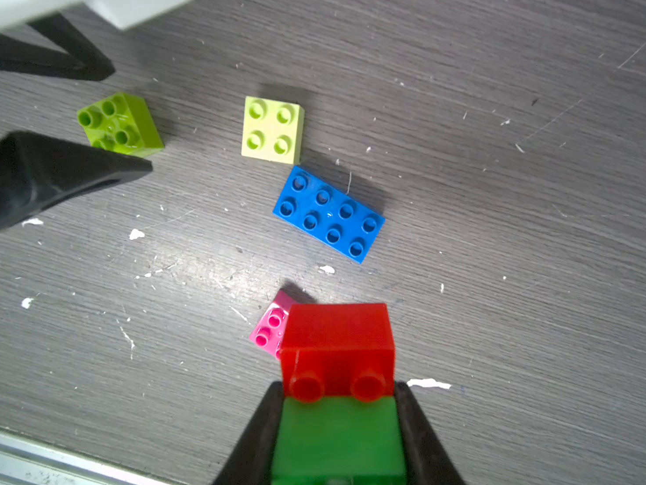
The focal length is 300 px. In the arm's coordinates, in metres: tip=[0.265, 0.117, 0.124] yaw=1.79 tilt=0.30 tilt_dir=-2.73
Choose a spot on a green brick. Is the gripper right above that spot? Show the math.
Green brick: pixel (337, 436)
Where the gripper would land: (359, 275)
Error right in the picture ≈ -0.002 m
Error up in the picture ≈ 0.008 m (as if seen from straight overhead; perspective puts the point's pixel below the landing spot)
Picture right, in the arm's axes = (cos(yaw), sin(yaw)) = (cos(1.79), sin(1.79)) = (-0.217, 0.976)
Picture up, in the arm's axes = (-sin(yaw), cos(yaw)) = (-0.976, -0.217)
Move = error right × picture right + error up × picture up = -0.002 × (-0.217, 0.976) + 0.008 × (-0.976, -0.217) = (-0.007, -0.004) m
Target = tip + move = (0.265, 0.117) + (-0.007, -0.004) = (0.258, 0.113) m
Distance to move = √((-0.007)² + (-0.004)²) = 0.008 m
Lined up (within 0.02 m)? 0.008 < 0.02, so yes
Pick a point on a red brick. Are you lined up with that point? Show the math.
Red brick: pixel (337, 341)
Where the gripper would land: (359, 275)
Error right in the picture ≈ -0.003 m
Error up in the picture ≈ 0.025 m (as if seen from straight overhead; perspective puts the point's pixel below the landing spot)
Picture right, in the arm's axes = (cos(yaw), sin(yaw)) = (cos(1.79), sin(1.79)) = (-0.217, 0.976)
Picture up, in the arm's axes = (-sin(yaw), cos(yaw)) = (-0.976, -0.217)
Move = error right × picture right + error up × picture up = -0.003 × (-0.217, 0.976) + 0.025 × (-0.976, -0.217) = (-0.024, -0.008) m
Target = tip + move = (0.265, 0.117) + (-0.024, -0.008) = (0.241, 0.109) m
Distance to move = √((-0.024)² + (-0.008)²) = 0.025 m
Lined up (within 0.02 m)? 0.025 ≥ 0.02, so no
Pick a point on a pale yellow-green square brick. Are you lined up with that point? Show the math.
Pale yellow-green square brick: pixel (272, 130)
Where the gripper would land: (359, 275)
Error right in the picture ≈ -0.051 m
Error up in the picture ≈ 0.089 m
Picture right, in the arm's axes = (cos(yaw), sin(yaw)) = (cos(1.79), sin(1.79)) = (-0.217, 0.976)
Picture up, in the arm's axes = (-sin(yaw), cos(yaw)) = (-0.976, -0.217)
Move = error right × picture right + error up × picture up = -0.051 × (-0.217, 0.976) + 0.089 × (-0.976, -0.217) = (-0.076, -0.069) m
Target = tip + move = (0.265, 0.117) + (-0.076, -0.069) = (0.189, 0.048) m
Distance to move = √((-0.076)² + (-0.069)²) = 0.103 m
Lined up (within 0.02 m)? 0.103 ≥ 0.02, so no
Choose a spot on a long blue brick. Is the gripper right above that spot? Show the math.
Long blue brick: pixel (328, 215)
Where the gripper would land: (359, 275)
Error right in the picture ≈ -0.019 m
Error up in the picture ≈ 0.043 m
Picture right, in the arm's axes = (cos(yaw), sin(yaw)) = (cos(1.79), sin(1.79)) = (-0.217, 0.976)
Picture up, in the arm's axes = (-sin(yaw), cos(yaw)) = (-0.976, -0.217)
Move = error right × picture right + error up × picture up = -0.019 × (-0.217, 0.976) + 0.043 × (-0.976, -0.217) = (-0.038, -0.028) m
Target = tip + move = (0.265, 0.117) + (-0.038, -0.028) = (0.227, 0.089) m
Distance to move = √((-0.038)² + (-0.028)²) = 0.047 m
Lined up (within 0.02 m)? 0.047 ≥ 0.02, so no
